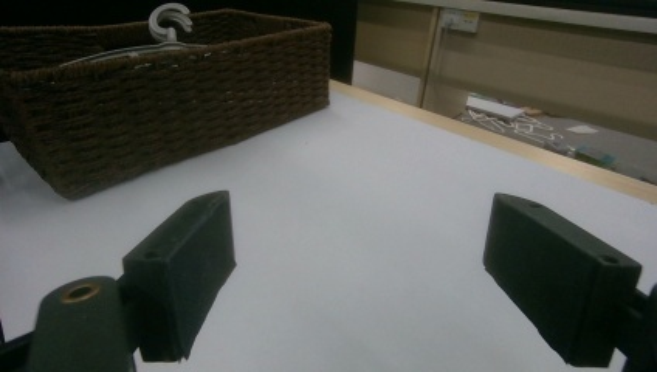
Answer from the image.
Point to the basket. If it isn't there, say "NOT_FOUND".
(x=192, y=86)
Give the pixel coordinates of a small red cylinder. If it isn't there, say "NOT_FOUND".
NOT_FOUND
